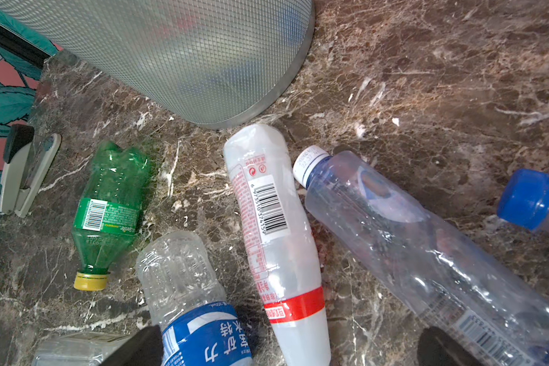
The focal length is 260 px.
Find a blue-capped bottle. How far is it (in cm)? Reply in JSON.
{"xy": [208, 361], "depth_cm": 18.1}
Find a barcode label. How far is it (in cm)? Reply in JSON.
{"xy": [476, 330], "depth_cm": 12.6}
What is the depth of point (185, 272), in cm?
21.9
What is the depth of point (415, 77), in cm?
22.6
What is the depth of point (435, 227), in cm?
15.1
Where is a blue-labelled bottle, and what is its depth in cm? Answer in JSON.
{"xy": [461, 291], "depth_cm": 13.3}
